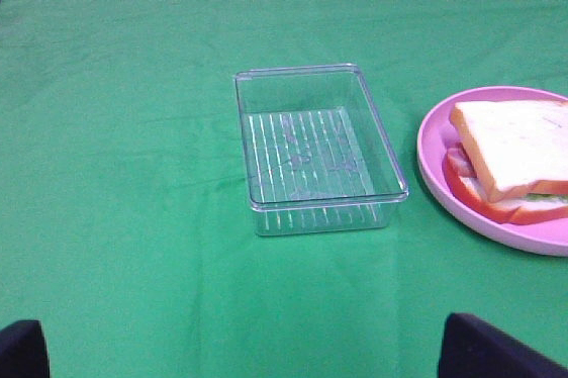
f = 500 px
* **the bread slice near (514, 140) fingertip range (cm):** 43.9
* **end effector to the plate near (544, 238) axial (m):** 0.296
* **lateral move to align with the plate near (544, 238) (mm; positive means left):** -265
